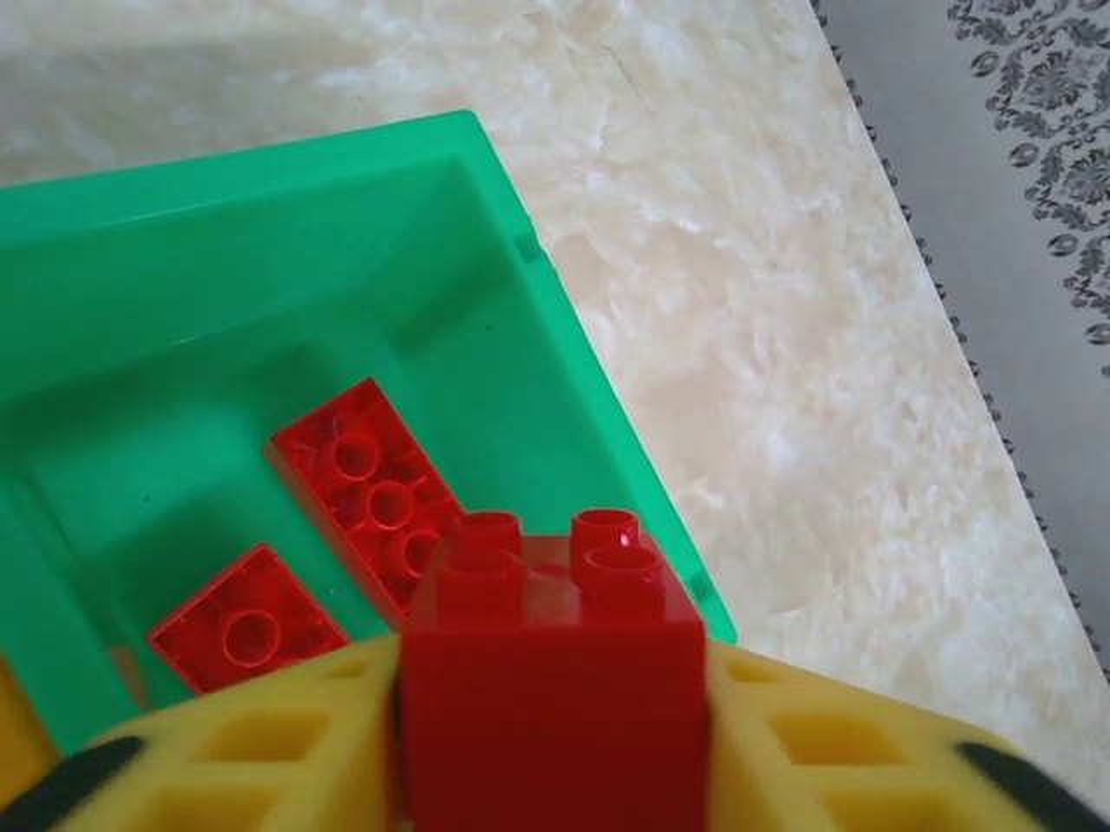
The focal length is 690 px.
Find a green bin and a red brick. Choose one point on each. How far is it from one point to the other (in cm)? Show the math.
Green bin: at (245, 243), depth ≈ 14.3 cm
Red brick: at (552, 633), depth ≈ 7.0 cm
Offset in the image plane ≈ 8.7 cm
Depth offset = 14.3 − 7.0 = 7.3 cm
Straight-line distance = √(offset in the image plane² + depth offset²) = √(8.7² + 7.3²) = 11.4 cm
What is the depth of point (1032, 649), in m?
0.38
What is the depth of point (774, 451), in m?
0.30
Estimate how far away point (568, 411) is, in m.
0.16
